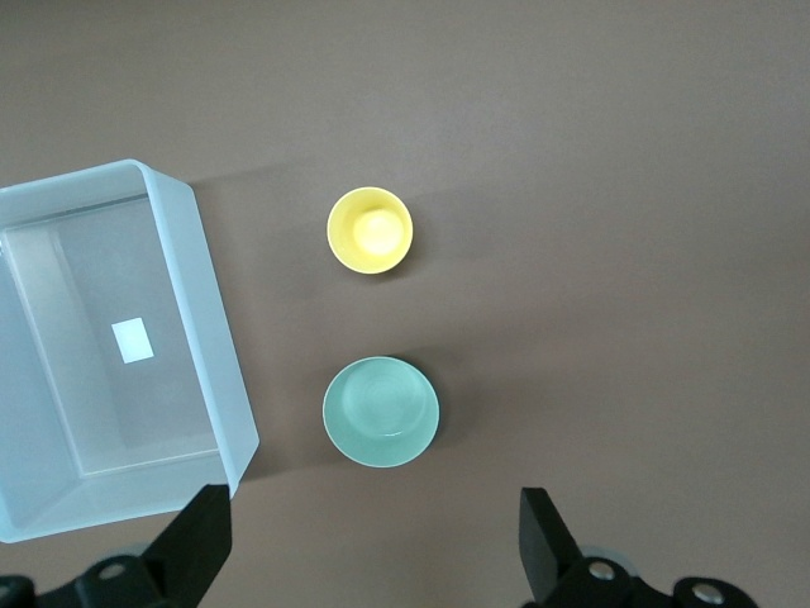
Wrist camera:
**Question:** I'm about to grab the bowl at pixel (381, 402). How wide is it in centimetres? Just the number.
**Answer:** 12.2

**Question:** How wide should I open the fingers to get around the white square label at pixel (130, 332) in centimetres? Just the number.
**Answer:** 3.7

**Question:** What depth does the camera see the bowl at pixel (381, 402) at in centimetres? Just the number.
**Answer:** 54.9

